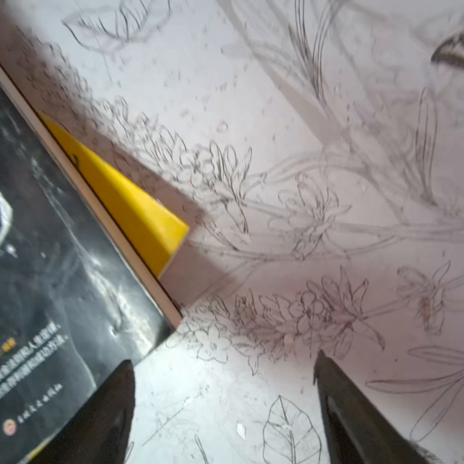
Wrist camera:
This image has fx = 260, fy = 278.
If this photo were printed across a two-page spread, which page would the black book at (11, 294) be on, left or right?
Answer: Left
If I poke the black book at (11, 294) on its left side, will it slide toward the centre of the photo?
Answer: Yes
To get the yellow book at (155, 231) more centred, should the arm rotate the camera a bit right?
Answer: No
